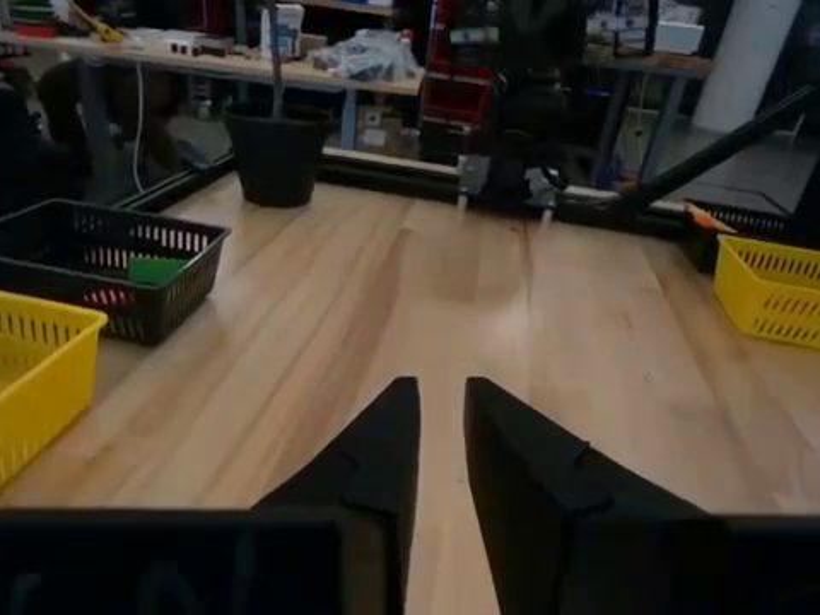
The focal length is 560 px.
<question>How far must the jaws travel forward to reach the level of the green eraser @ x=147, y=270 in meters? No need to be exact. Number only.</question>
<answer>0.32</answer>
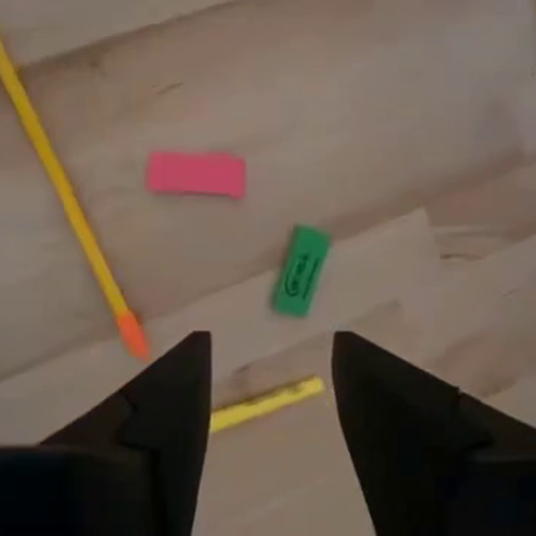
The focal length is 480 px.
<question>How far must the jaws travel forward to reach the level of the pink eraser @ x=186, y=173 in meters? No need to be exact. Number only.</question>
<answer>0.15</answer>
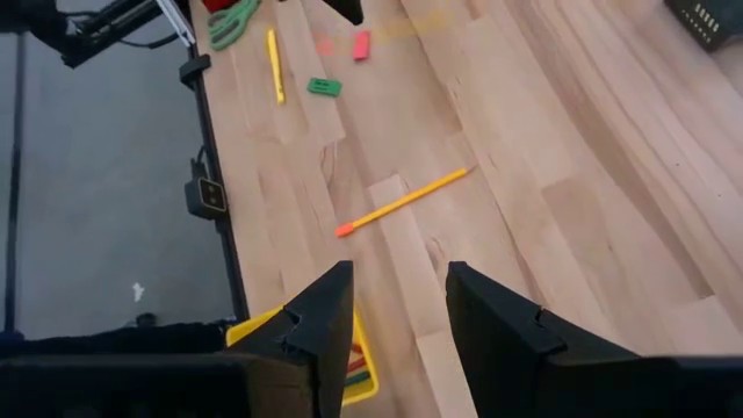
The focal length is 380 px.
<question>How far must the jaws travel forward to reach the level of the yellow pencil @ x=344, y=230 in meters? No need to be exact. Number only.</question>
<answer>0.33</answer>
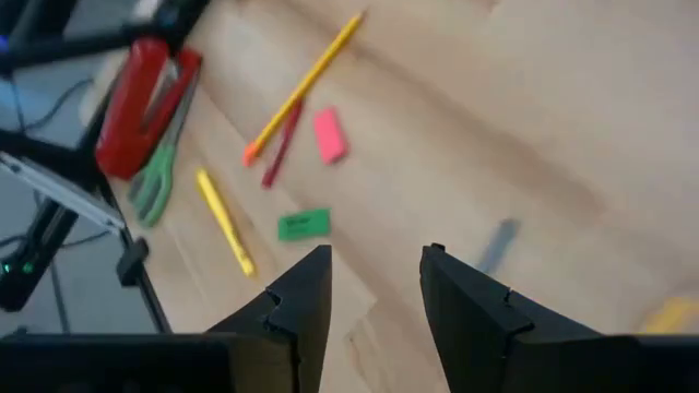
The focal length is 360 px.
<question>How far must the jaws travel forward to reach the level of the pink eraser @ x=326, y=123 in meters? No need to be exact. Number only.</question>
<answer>0.21</answer>
